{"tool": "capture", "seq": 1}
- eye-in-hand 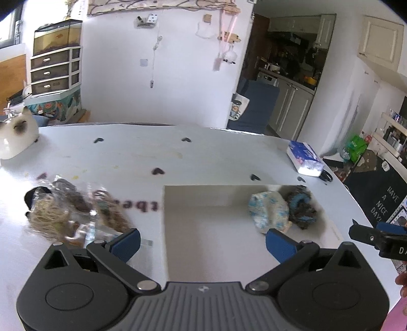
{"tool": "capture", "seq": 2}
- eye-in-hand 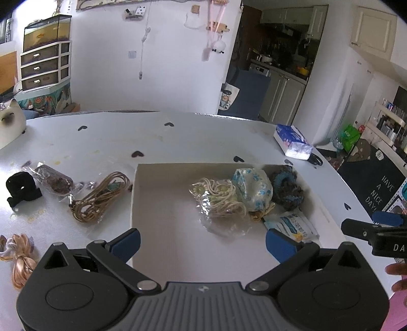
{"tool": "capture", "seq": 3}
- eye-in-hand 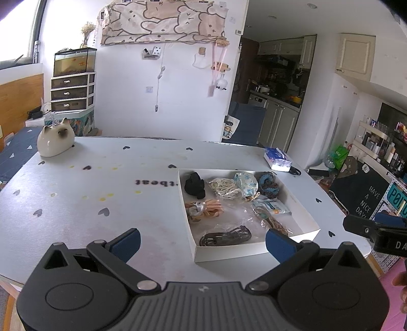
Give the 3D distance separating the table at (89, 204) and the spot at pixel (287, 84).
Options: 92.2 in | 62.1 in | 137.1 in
137.1 in
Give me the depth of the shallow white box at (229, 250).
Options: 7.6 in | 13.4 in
13.4 in
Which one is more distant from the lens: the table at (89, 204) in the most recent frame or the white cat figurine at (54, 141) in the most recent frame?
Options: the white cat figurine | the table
the white cat figurine
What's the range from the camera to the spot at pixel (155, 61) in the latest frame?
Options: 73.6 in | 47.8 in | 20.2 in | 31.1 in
47.8 in
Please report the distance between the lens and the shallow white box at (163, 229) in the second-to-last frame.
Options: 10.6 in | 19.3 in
10.6 in
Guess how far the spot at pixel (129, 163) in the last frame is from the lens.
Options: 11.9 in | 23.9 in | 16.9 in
23.9 in
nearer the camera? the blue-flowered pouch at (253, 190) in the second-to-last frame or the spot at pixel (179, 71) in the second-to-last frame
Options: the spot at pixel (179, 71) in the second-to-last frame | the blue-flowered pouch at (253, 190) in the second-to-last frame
the blue-flowered pouch at (253, 190) in the second-to-last frame
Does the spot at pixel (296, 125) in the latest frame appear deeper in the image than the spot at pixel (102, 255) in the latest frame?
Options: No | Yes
Yes
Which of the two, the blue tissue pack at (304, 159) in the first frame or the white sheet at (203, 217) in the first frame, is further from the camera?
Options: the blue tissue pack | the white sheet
the blue tissue pack
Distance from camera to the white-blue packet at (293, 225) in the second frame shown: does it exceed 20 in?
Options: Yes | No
No
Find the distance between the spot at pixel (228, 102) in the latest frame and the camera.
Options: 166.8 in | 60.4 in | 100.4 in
60.4 in
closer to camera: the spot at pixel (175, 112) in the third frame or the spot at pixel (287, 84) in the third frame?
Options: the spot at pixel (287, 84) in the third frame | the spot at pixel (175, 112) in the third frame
the spot at pixel (175, 112) in the third frame
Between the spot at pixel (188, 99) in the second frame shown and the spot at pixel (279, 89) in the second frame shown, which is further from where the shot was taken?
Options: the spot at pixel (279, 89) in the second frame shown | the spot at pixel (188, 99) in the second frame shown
the spot at pixel (279, 89) in the second frame shown
